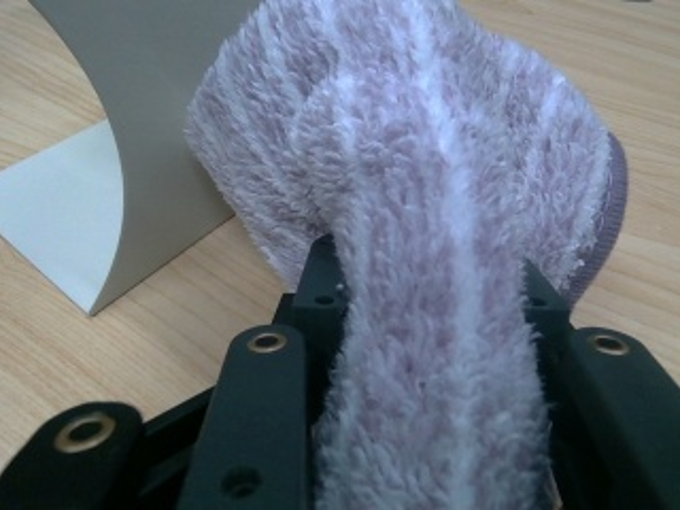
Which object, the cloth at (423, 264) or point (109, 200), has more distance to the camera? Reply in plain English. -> Of the cloth at (423, 264) and point (109, 200), the more remote from the camera is point (109, 200).
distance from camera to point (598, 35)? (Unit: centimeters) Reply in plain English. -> The depth of point (598, 35) is 28.2 centimeters.
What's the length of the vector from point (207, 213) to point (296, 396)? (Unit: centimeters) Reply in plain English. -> The distance from point (207, 213) to point (296, 396) is 11.6 centimeters.
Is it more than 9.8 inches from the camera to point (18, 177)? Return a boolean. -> false
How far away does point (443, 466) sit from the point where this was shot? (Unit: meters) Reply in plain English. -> Point (443, 466) sits 0.061 meters from the camera.
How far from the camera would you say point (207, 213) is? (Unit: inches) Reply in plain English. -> From where the picture was taken, point (207, 213) is about 6.5 inches away.
